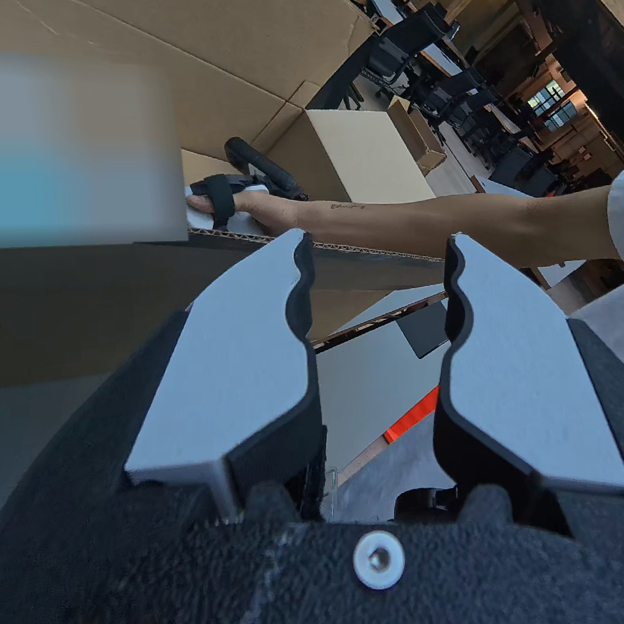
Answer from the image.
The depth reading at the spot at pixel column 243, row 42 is 57.7 centimetres.
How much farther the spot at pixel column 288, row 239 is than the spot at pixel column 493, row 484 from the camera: 5.5 centimetres.
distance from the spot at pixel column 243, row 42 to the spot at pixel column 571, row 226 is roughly 50.1 centimetres
